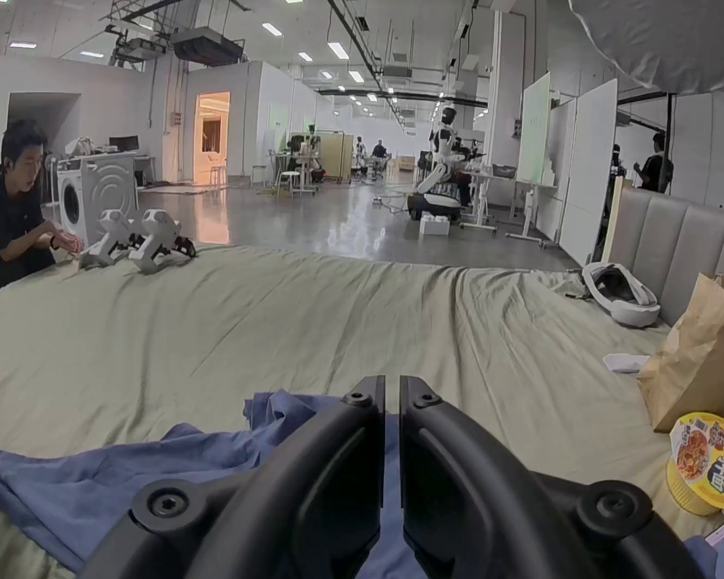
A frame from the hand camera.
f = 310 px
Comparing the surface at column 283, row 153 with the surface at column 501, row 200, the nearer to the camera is the surface at column 501, row 200.
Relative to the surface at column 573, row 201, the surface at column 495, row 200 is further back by 227 centimeters.
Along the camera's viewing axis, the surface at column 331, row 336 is 59 centimeters out.
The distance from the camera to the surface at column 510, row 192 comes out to 466 centimeters.
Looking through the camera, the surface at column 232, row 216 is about 402 centimeters away.
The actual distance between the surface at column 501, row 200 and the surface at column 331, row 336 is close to 518 centimeters.
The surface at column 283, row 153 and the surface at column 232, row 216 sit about 262 centimeters from each other.
